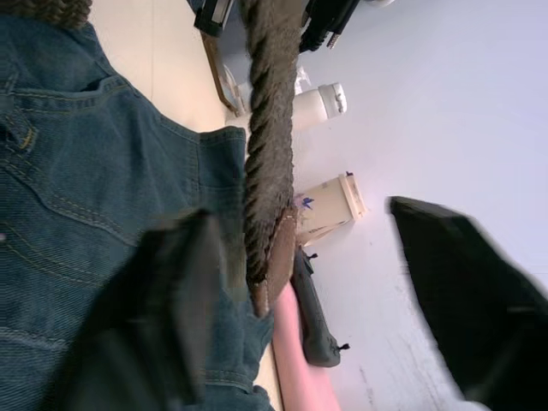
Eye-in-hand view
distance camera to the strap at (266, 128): 72 millimetres.
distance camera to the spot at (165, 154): 319 millimetres.
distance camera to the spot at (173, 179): 315 millimetres.
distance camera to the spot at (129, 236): 224 millimetres.
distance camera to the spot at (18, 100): 166 millimetres.
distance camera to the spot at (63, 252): 167 millimetres.
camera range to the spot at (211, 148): 380 millimetres.
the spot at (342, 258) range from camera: 613 millimetres.
